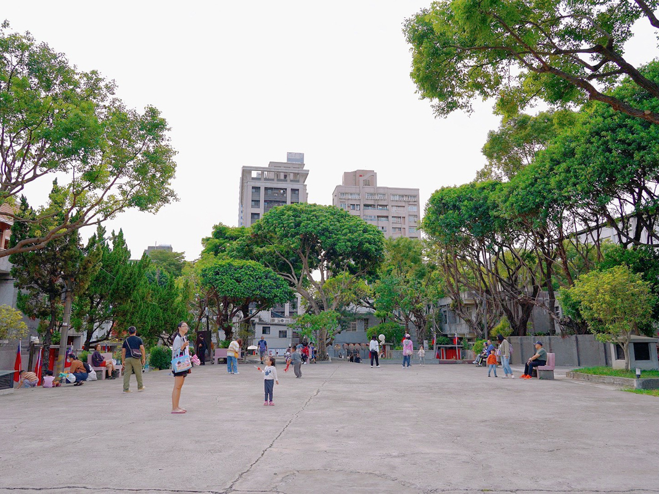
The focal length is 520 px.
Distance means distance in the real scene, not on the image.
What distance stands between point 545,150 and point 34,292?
2049 centimetres

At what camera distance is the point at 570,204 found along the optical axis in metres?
21.7

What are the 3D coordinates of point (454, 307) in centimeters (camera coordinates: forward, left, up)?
(4254, -1019, -493)

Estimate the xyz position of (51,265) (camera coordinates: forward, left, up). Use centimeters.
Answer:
(1761, 950, -62)

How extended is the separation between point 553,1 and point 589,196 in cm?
1066

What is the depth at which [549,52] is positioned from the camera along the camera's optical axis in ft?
38.2

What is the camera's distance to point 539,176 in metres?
22.0

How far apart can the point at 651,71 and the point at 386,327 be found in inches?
1359

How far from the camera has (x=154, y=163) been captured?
16693 mm

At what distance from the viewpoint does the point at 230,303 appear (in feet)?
120

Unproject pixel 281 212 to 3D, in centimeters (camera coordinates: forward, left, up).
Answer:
(3750, 349, 252)

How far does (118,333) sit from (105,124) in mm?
11083

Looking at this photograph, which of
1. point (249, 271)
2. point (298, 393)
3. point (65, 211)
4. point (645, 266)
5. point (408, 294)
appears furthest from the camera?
point (408, 294)

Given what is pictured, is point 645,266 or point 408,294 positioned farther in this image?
point 408,294

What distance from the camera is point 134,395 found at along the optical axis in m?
12.5

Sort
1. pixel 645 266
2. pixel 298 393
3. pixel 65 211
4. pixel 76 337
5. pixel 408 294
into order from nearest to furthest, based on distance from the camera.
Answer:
pixel 298 393 → pixel 65 211 → pixel 645 266 → pixel 76 337 → pixel 408 294

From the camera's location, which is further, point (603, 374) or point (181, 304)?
point (181, 304)

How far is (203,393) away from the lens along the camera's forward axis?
42.7 ft

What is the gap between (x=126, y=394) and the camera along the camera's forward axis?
41.8ft

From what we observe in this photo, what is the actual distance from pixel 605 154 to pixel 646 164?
54.0 inches

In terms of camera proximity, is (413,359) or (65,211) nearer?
(65,211)

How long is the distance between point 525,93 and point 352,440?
10.6 m

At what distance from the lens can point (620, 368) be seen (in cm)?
1889
